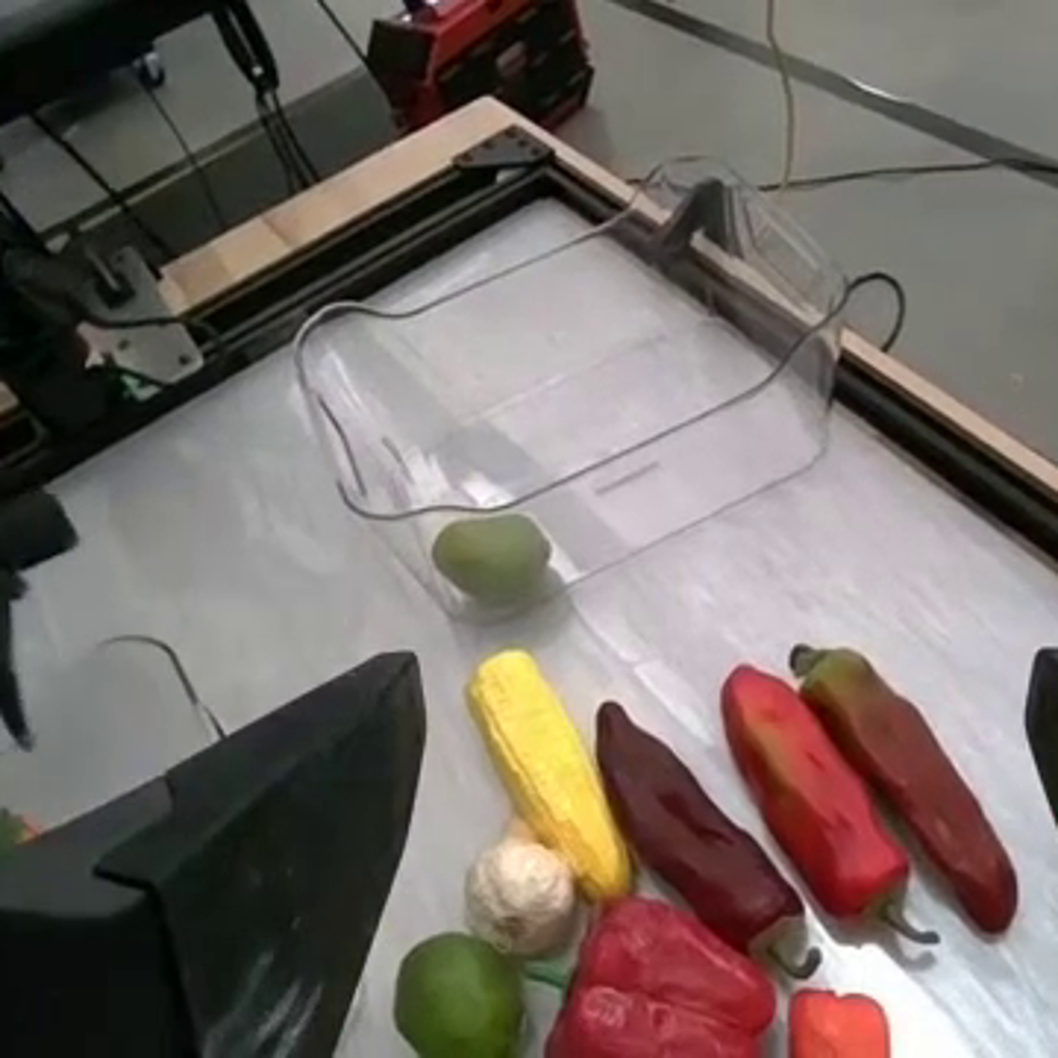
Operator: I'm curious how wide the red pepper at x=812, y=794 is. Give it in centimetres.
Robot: 4.0 centimetres
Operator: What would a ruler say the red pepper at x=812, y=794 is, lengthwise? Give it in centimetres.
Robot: 12.4 centimetres
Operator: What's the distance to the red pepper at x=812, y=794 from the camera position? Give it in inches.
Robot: 15.1 inches
